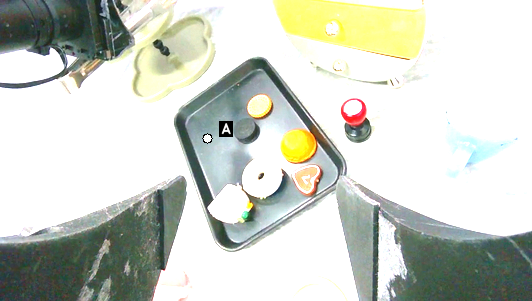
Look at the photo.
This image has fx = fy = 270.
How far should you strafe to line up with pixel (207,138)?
left: 12.6 cm
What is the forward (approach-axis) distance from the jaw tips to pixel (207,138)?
29.6 cm
